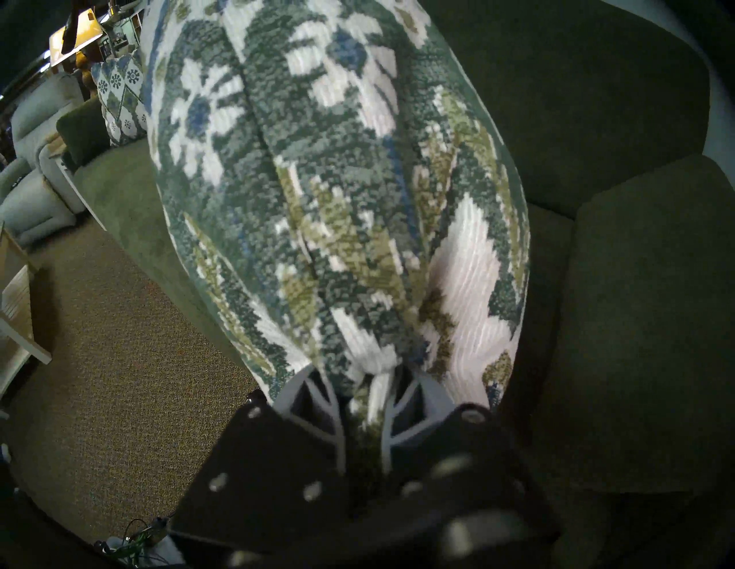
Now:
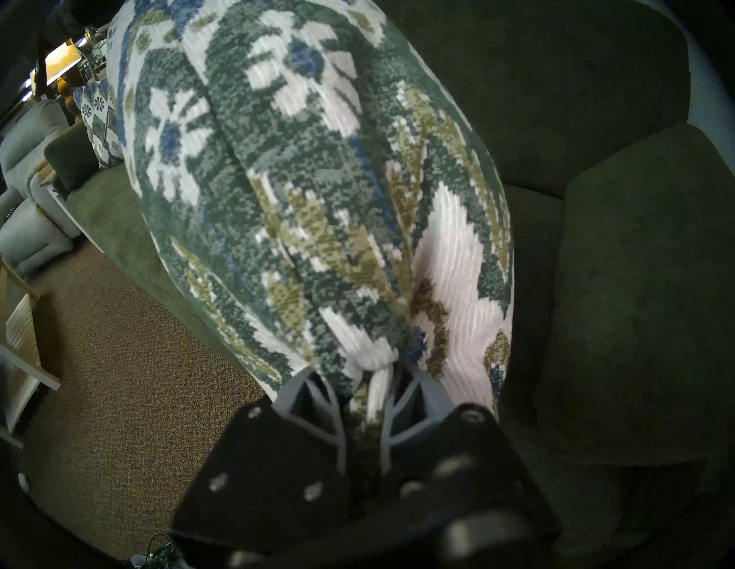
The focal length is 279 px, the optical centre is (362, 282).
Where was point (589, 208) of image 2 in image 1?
[601, 231]
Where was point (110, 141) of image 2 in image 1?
[123, 119]
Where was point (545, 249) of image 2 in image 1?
[552, 268]
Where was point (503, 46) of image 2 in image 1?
[527, 61]
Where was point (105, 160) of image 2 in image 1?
[116, 138]
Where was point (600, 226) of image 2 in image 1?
[611, 251]
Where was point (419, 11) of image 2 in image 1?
[447, 17]
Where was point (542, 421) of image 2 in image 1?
[538, 443]
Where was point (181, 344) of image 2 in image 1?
[176, 329]
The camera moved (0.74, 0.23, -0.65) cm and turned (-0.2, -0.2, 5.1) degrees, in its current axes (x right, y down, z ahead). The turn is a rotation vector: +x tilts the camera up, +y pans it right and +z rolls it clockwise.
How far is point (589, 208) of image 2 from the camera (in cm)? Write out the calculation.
Match in image 1: (601, 231)
Lens distortion: too large to triangulate
Depth ≈ 34.5 cm
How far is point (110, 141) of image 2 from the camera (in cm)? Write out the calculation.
Match in image 1: (123, 119)
Lens distortion: too large to triangulate
Depth ≈ 91.7 cm
